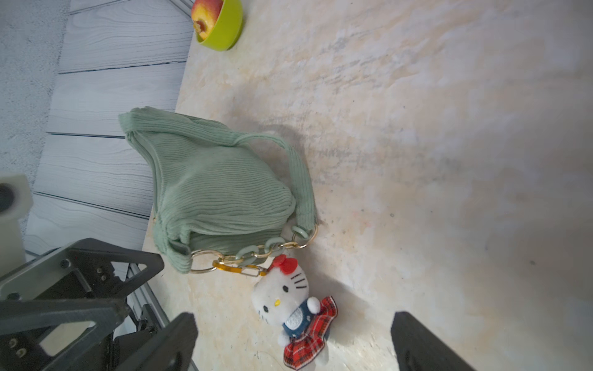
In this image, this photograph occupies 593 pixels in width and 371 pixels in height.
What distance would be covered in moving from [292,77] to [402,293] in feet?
0.847

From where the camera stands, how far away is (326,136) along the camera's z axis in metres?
0.224

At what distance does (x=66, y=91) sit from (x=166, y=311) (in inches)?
19.30

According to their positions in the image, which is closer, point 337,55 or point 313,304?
point 313,304

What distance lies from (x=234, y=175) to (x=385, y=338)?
17.8 cm

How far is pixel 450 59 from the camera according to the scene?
160mm

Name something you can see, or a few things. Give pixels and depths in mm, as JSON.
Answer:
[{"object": "decoration", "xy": [282, 295], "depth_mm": 173}]

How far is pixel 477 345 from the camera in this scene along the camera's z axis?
128 mm

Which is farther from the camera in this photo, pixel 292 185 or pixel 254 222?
pixel 292 185

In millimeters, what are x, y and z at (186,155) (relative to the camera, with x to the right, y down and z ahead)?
(-109, -38, 211)

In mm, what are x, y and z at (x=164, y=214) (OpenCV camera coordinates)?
(-95, 13, 153)

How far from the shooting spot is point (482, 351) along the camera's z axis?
126 mm

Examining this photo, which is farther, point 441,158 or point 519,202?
point 441,158

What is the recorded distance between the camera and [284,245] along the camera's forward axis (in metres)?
0.208

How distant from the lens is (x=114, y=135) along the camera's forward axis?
52.9 cm

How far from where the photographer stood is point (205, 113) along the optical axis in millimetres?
429

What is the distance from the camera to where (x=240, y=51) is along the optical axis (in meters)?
0.370

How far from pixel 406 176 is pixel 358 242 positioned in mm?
65
